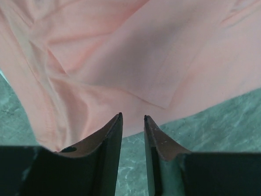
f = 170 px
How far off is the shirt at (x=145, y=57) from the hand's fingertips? Approximately 71 millimetres.
